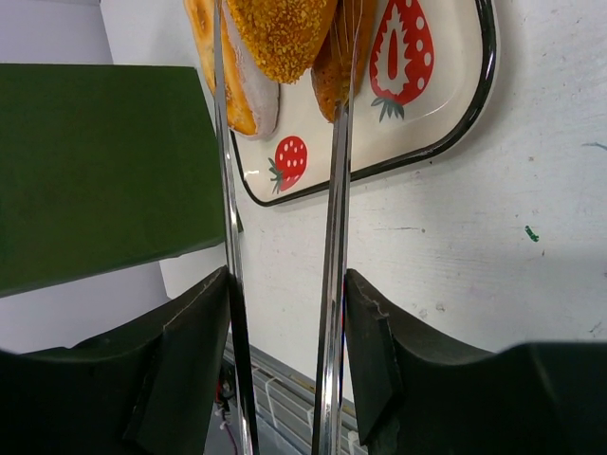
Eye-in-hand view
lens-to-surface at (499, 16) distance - 16cm.
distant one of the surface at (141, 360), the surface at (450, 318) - The surface at (450, 318).
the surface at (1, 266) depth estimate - 31cm.
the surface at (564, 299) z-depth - 17cm.
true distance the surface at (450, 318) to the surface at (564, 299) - 7cm.
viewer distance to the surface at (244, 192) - 42cm.
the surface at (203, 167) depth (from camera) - 43cm.
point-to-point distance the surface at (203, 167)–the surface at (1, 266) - 21cm.
